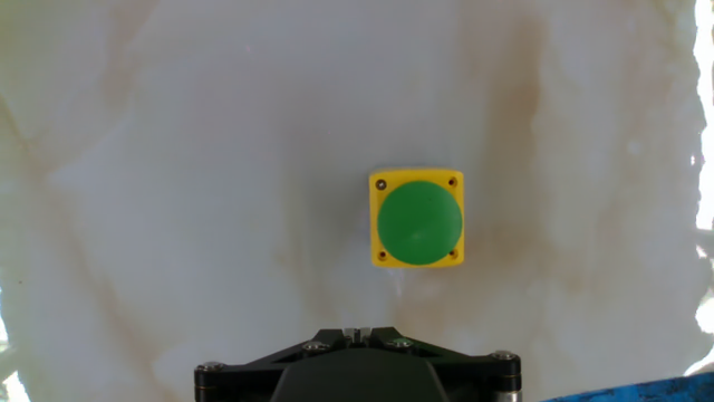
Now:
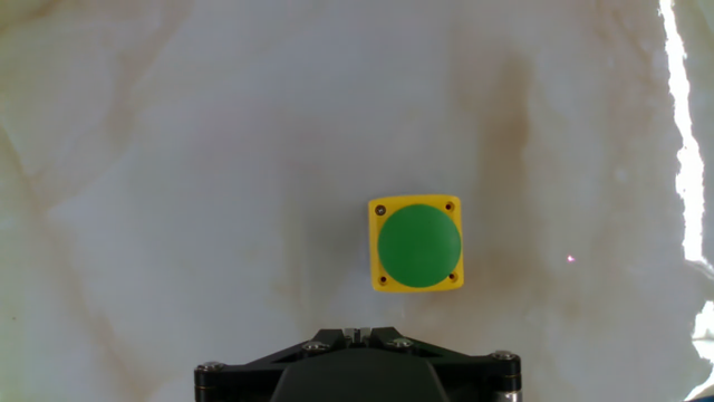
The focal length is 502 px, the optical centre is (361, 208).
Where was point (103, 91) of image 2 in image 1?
[96, 52]
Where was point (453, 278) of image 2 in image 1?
[453, 255]
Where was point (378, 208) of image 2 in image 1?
[379, 182]
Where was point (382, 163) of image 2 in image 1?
[385, 132]
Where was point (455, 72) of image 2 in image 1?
[465, 35]
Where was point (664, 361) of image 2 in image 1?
[664, 337]
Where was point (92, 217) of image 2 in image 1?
[90, 182]
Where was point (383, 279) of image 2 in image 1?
[382, 254]
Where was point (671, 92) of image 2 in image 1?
[695, 60]
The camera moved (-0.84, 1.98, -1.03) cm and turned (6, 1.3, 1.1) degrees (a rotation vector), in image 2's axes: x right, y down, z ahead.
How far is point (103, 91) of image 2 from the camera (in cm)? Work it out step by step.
Same point in image 1: (96, 52)
Lens distortion: small
With the camera's turn undone = (96, 52) rotated by (-6, -1.3, -1.1) degrees = (86, 112)
Shift in y = 112 − 91 = 21 px
Pixels from centre = 112 − 208 = -96 px
Depth = (focal length × move down − pixels from centre × move ahead) / shift = (502 × 1.98 − (-96) × (-1.03)) / 21 = (993.96 − 98.88) / 21 = 895.08 / 21 = 42.6 cm
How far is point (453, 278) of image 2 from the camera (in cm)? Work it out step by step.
Same point in image 1: (453, 255)
Lens distortion: small
With the camera's turn undone = (453, 255) rotated by (-6, -1.3, -1.1) degrees = (444, 307)
Shift in y = 307 − 278 = 29 px
Pixels from centre = 307 − 208 = 99 px
Depth = (focal length × move down − pixels from centre × move ahead) / shift = (502 × 1.98 − 99 × (-1.03)) / 29 = (993.96 − (-101.97)) / 29 = 1095.93 / 29 = 37.8 cm
